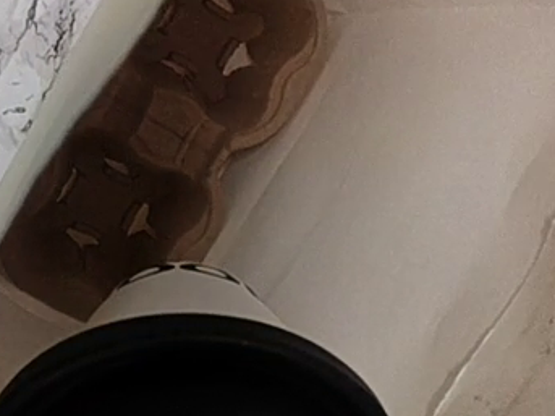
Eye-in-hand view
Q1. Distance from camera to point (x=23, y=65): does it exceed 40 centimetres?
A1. No

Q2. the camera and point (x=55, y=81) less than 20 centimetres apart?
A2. No

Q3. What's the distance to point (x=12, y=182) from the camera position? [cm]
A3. About 28.2 centimetres

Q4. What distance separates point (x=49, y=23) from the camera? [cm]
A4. About 27.9 centimetres

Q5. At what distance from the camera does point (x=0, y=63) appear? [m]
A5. About 0.268 metres

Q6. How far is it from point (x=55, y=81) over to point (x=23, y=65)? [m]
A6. About 0.021 metres

